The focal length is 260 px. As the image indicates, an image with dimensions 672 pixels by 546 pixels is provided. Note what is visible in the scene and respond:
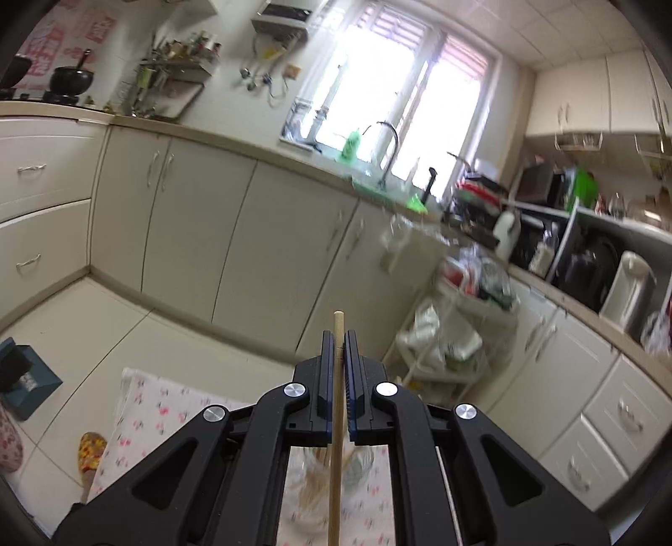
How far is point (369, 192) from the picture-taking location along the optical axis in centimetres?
84.1

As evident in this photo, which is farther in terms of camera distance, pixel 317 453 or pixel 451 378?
pixel 451 378

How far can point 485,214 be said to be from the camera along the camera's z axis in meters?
1.100

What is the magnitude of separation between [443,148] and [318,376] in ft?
5.646

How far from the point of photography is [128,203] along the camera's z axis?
78.1 centimetres

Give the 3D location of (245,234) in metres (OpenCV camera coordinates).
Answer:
(-0.314, -0.136, 0.870)

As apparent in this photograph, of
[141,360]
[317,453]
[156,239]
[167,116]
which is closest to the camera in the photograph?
[317,453]

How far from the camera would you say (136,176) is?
75.0 centimetres

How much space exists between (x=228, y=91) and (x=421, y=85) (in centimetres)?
118.6

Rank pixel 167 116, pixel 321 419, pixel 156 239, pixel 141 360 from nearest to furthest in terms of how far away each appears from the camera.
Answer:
pixel 321 419 → pixel 141 360 → pixel 156 239 → pixel 167 116

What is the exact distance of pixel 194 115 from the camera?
112.5 cm

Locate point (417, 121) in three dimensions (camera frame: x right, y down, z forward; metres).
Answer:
(0.520, -0.952, 1.361)

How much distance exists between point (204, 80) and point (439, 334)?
174.3 centimetres

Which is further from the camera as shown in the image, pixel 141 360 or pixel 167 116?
pixel 167 116

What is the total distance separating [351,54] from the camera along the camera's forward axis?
119.7 centimetres

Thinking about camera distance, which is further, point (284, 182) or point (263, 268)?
point (263, 268)

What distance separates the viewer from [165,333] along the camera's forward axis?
0.889 metres

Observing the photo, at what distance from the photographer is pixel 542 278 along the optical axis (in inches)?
33.75

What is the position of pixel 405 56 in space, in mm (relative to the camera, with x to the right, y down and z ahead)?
(471, -1440, 1220)

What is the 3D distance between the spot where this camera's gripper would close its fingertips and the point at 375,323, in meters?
0.900

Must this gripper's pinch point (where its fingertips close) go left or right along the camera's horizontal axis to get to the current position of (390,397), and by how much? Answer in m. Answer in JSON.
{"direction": "right", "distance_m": 0.018}

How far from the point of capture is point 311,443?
0.221 ft

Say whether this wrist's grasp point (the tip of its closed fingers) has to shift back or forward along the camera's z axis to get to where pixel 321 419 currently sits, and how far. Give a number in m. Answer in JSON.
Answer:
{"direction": "back", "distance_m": 0.059}

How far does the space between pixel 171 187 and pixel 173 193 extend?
0.024m

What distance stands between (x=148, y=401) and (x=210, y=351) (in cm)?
75.9

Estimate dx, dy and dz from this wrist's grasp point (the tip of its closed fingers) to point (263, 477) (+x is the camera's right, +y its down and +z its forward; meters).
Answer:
(-0.016, 0.013, -0.086)

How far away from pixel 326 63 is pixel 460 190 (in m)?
1.087
